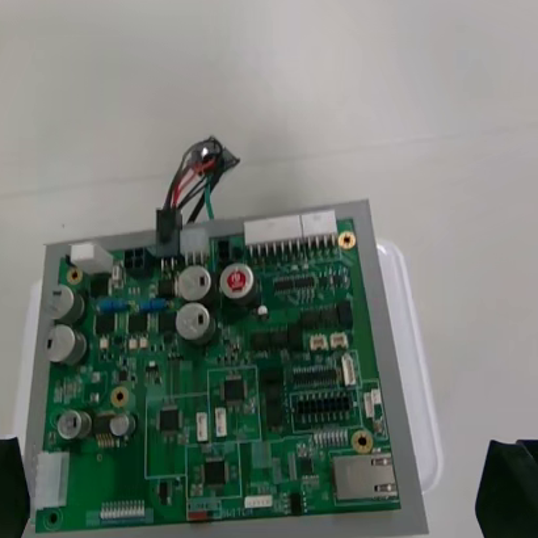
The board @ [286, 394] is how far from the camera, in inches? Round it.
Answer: 10
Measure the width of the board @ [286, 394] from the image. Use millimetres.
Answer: 169
